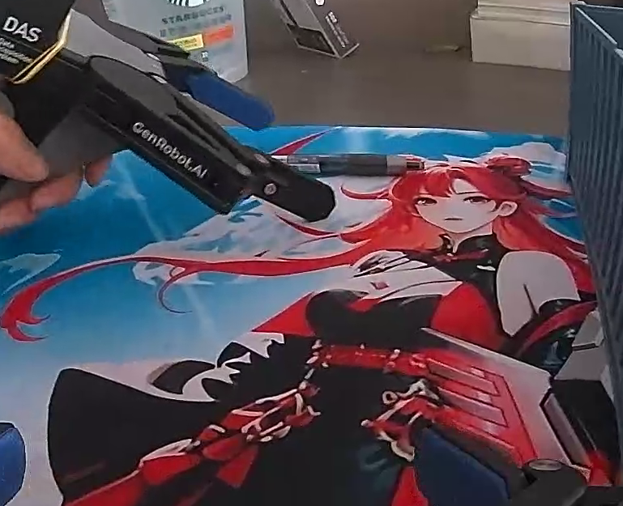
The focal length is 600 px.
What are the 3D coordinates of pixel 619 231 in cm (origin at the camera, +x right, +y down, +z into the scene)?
(10.7, -0.8, 19.0)

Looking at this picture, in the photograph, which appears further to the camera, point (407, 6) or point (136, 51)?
point (407, 6)

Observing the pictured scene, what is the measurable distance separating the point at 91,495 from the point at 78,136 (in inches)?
6.70

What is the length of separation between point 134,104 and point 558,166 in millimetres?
229

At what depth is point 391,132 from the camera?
0.38 metres

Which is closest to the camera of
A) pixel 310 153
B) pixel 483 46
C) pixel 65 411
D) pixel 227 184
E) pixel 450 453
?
pixel 450 453

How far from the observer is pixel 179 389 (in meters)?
0.20

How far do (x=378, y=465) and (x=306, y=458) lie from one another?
0.069ft

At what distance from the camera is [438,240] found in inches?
10.34

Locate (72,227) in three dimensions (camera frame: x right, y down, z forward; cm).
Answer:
(-12.8, -1.4, 30.7)

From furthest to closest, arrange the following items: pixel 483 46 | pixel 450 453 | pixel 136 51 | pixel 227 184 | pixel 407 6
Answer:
pixel 407 6 → pixel 483 46 → pixel 136 51 → pixel 227 184 → pixel 450 453

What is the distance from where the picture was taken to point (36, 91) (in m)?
0.24

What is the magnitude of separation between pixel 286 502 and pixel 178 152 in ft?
0.45

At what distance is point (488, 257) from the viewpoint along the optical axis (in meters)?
0.25

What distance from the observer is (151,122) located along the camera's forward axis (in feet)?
0.74

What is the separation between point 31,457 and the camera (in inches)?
6.74

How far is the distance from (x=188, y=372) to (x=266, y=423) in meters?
0.04

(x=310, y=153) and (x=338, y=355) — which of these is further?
(x=310, y=153)

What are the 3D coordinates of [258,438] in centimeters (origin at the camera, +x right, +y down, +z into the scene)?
(-1.5, 5.6, 17.5)

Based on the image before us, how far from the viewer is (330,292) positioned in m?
0.24

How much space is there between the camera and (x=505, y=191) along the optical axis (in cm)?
29.8

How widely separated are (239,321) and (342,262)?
0.05 meters

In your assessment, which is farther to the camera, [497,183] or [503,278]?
[497,183]
